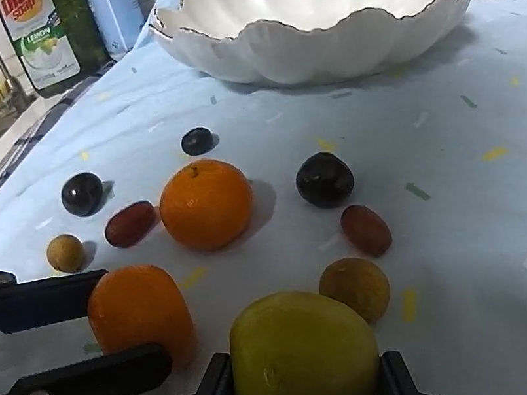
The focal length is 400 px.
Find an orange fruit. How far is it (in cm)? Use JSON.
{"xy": [207, 203], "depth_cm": 17.5}
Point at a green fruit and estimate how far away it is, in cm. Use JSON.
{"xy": [305, 356], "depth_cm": 10.2}
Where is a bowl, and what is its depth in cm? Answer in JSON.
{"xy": [385, 29], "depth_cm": 22.0}
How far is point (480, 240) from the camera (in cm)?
17.0
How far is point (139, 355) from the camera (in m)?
0.117
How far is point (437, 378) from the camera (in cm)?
13.5
